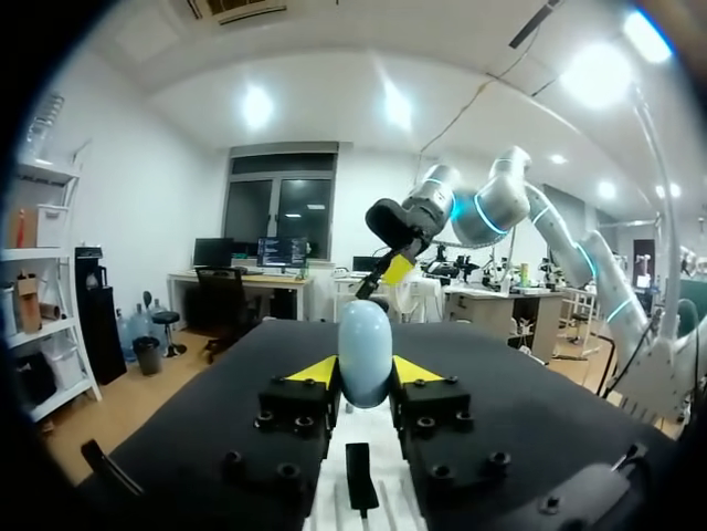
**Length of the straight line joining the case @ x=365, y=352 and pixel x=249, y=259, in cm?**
It comes to 294.2 centimeters.

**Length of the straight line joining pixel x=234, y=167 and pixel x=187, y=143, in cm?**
It comes to 94.8 centimeters.

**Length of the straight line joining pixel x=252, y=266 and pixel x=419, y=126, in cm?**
It comes to 248.7 centimeters.

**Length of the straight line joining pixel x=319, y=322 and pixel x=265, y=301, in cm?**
It comes to 162.7 centimeters.

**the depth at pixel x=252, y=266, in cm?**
Pixel x=252, y=266 sits about 247.3 centimeters away.

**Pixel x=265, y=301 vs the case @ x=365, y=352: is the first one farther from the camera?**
Yes.

